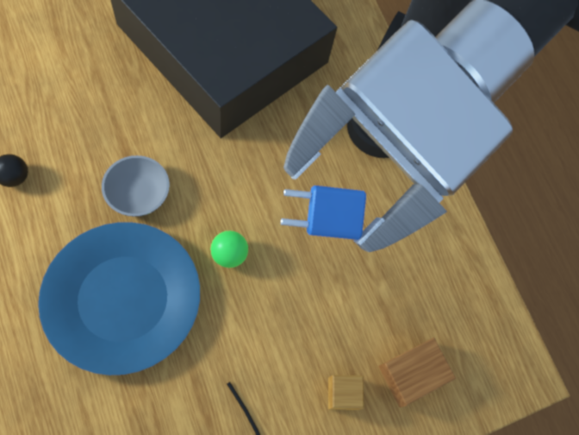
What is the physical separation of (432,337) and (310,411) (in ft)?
0.579

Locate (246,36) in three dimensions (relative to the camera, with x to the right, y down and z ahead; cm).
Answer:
(-5.4, -22.9, 78.9)

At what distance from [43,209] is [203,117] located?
0.229 m

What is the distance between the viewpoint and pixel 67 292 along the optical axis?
73.2 centimetres

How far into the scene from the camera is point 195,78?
76.1cm

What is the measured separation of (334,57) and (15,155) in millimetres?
441

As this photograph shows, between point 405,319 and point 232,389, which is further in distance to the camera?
point 405,319

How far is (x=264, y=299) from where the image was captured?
760 mm

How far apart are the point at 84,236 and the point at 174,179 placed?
13.1 centimetres

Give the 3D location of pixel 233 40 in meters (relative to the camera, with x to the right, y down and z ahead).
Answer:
(-0.071, -0.223, 0.785)

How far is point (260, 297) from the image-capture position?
760mm

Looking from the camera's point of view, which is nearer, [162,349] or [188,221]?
[162,349]

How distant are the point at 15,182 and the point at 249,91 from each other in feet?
0.979

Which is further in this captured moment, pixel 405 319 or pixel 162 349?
pixel 405 319

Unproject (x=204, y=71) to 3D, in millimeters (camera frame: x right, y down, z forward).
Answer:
(-104, -179, 765)

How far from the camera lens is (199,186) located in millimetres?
802

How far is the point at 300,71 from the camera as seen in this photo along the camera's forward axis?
83.7 centimetres

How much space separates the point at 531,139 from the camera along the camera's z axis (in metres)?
1.751

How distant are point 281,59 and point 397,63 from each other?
1.387 feet

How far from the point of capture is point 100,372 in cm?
69.6

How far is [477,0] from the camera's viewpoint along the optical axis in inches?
15.76
